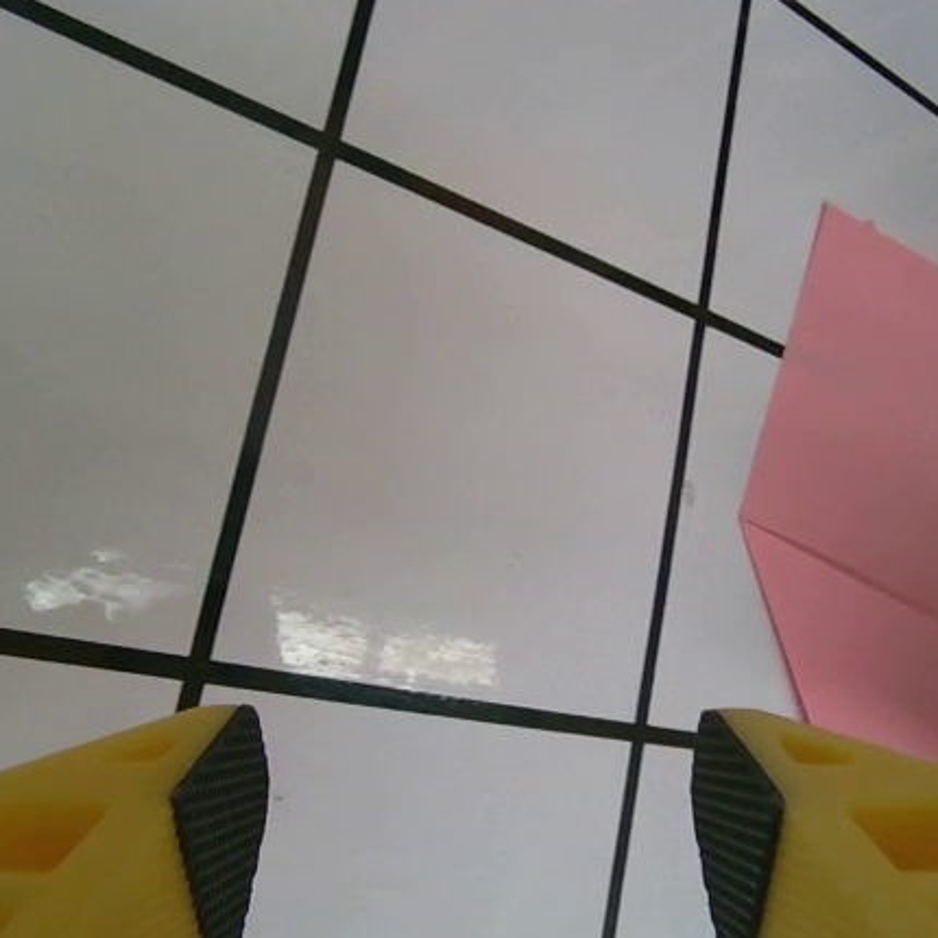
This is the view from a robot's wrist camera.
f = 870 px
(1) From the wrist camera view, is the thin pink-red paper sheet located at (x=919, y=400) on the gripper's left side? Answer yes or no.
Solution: no
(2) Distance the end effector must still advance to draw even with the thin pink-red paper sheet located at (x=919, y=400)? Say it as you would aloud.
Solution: sixteen centimetres
